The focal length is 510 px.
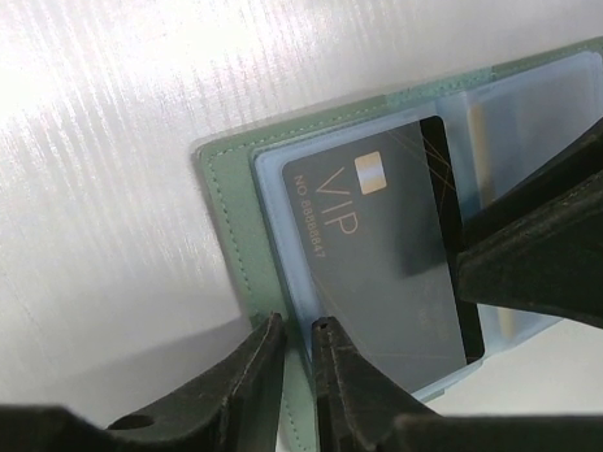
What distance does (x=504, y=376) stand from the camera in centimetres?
19.7

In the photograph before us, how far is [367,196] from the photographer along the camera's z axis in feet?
0.498

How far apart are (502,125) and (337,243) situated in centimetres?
7.2

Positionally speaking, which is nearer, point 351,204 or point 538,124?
point 351,204

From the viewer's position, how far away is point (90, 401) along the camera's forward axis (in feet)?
0.443

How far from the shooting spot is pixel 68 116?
126 millimetres

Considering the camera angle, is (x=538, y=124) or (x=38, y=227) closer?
(x=38, y=227)

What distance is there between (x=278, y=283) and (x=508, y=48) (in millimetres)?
114

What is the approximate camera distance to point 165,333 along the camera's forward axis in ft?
0.463

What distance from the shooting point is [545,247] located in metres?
0.124

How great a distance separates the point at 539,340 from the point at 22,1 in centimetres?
20.6

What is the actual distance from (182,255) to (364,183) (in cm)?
5.6

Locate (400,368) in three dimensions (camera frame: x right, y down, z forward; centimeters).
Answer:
(3.3, 4.7, 16.4)

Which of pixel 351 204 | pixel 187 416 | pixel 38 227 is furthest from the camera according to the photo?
pixel 351 204

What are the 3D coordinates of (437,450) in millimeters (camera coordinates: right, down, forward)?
(8, 14, 30)

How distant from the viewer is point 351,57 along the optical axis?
0.154 m

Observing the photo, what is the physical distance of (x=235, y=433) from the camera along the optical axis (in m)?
0.085

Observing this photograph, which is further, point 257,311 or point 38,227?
point 257,311

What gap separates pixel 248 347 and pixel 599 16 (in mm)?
181

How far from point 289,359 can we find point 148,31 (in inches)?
3.86

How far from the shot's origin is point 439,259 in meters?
0.165

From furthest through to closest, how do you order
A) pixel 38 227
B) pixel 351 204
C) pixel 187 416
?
pixel 351 204 > pixel 38 227 > pixel 187 416

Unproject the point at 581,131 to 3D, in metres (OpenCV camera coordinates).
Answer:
(0.103, -0.035, 0.187)
